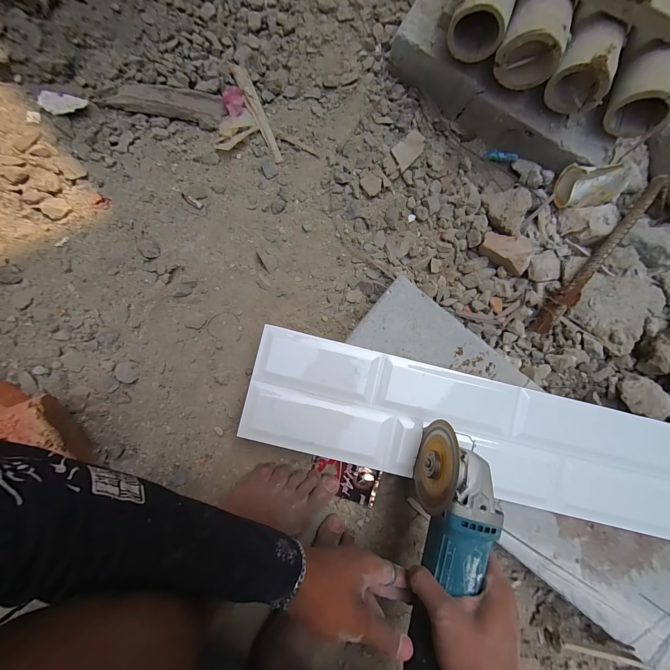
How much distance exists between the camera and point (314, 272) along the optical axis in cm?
47.7

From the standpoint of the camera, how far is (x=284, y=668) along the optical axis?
0.36m

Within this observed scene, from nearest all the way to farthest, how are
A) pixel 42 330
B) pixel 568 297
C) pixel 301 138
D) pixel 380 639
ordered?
pixel 380 639 < pixel 42 330 < pixel 568 297 < pixel 301 138

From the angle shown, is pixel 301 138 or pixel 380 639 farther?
pixel 301 138

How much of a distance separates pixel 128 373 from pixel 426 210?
1.680 ft

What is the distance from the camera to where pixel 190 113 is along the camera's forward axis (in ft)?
1.56

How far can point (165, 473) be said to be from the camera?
428mm

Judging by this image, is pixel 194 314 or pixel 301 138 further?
pixel 301 138

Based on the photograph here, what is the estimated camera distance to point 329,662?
0.44 metres

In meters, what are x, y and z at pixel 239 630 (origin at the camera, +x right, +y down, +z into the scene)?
(-0.137, 0.424, 0.434)

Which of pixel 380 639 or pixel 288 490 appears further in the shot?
pixel 288 490

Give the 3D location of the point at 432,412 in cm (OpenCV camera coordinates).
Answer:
(12.9, 10.3, 39.9)

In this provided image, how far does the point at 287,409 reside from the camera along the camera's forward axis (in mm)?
387

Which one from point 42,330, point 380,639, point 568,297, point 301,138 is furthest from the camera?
point 301,138

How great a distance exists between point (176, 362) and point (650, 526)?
2.237 ft

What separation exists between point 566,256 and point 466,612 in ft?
1.68

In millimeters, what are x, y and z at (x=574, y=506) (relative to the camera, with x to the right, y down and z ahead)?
(317, 227, 399)

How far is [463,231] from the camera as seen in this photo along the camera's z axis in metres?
0.51

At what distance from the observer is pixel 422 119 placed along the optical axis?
513mm

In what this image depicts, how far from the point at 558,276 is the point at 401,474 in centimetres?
40.7

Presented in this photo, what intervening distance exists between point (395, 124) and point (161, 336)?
0.50 metres

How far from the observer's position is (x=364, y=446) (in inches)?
15.50

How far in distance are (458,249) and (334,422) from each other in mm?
343
